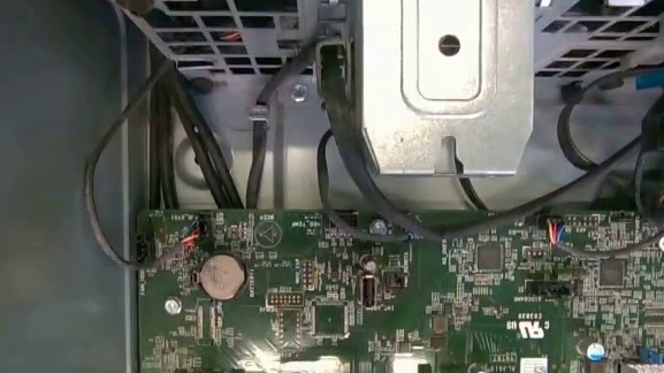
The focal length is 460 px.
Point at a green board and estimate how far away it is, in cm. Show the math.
Position in the image: (496, 303)
Edge pixels: (140, 291), (618, 366)
Apparent span = sqrt((618 - 140)**2 + (366 - 291)**2) = 484 px
Real span ~ 22.7 cm
Depth = focal length * real span / apparent span = 460 * 22.7 / 484 = 21.6 cm
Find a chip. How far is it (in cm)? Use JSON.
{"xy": [488, 251], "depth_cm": 21.1}
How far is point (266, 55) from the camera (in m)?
0.19
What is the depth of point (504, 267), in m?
0.21
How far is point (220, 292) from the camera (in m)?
0.20
